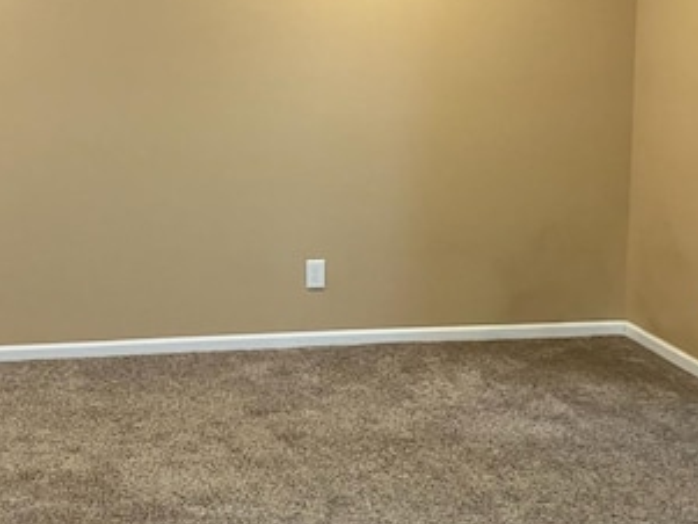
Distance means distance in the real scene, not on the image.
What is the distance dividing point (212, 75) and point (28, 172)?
0.86 metres

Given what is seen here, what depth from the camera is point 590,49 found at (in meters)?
4.78

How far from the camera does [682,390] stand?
4.33m

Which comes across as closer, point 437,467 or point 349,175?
point 437,467

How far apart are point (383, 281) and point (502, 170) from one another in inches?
28.4

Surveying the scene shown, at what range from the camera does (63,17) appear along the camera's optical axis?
424 centimetres

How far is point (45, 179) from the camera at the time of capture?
4.35m

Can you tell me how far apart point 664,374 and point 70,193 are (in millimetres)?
2556

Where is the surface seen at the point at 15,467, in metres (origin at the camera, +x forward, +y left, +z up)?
(3.42, 1.07, -0.65)

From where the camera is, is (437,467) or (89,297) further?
(89,297)

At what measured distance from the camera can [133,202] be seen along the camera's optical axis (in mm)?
4458

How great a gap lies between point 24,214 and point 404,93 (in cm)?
169

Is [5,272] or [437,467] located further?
[5,272]

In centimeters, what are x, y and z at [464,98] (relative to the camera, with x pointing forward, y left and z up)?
(469, -51, 72)

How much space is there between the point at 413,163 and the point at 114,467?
195 cm

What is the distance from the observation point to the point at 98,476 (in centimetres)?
337

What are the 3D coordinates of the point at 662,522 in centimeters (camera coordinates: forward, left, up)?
(318, -88, -73)

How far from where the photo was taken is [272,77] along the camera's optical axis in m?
4.48

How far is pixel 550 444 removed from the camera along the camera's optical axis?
3.75 m

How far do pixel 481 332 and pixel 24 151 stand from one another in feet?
7.10

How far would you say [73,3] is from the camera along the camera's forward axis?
13.9 feet
